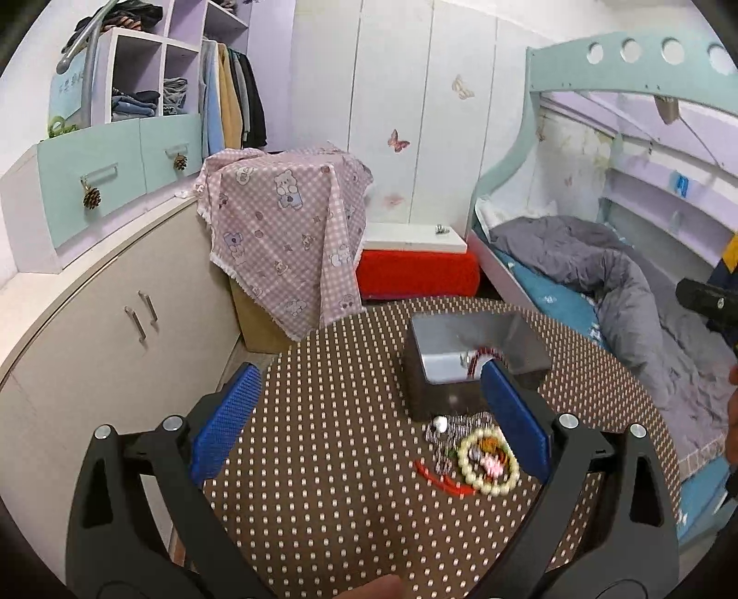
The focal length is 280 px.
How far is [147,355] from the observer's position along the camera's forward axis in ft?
1.78

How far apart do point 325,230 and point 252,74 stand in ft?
3.11

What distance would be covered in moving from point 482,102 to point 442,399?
166.5 cm

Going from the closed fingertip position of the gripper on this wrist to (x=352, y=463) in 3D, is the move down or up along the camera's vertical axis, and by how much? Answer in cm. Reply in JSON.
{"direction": "down", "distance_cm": 12.2}

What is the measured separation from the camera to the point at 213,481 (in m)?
0.18

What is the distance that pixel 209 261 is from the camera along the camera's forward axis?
35.10 inches

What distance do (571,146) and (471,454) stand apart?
6.648ft

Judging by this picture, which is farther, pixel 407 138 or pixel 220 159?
pixel 407 138

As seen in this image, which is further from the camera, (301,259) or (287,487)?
(301,259)

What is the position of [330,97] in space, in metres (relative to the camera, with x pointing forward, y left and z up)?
(1.277, 0.216, 1.003)

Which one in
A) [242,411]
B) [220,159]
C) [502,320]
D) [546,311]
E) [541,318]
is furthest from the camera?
[546,311]

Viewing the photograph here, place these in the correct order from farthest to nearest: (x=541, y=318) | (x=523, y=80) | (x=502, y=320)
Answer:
(x=523, y=80) > (x=541, y=318) > (x=502, y=320)

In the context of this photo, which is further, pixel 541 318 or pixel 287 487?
pixel 541 318

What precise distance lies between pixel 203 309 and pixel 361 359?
0.78 m

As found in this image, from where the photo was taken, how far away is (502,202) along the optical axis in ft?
5.22

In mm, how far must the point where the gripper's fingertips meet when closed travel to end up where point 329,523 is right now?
160

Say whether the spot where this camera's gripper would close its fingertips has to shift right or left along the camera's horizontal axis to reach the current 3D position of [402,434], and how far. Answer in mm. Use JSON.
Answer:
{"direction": "right", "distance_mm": 31}

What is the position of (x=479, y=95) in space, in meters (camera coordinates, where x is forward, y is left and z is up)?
(1.274, -0.624, 1.083)

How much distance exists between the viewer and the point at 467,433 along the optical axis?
0.24 m

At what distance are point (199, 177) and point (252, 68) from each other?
0.83 meters

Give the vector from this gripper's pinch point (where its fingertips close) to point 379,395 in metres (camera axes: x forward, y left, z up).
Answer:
(0.154, -0.010, -0.082)

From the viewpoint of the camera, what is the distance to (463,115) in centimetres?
134.8

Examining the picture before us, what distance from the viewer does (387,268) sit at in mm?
1440

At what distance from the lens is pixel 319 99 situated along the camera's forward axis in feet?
4.18

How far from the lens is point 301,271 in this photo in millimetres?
972

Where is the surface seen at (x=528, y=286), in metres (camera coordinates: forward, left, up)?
(1.063, -0.660, -0.008)

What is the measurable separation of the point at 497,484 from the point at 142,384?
753 mm
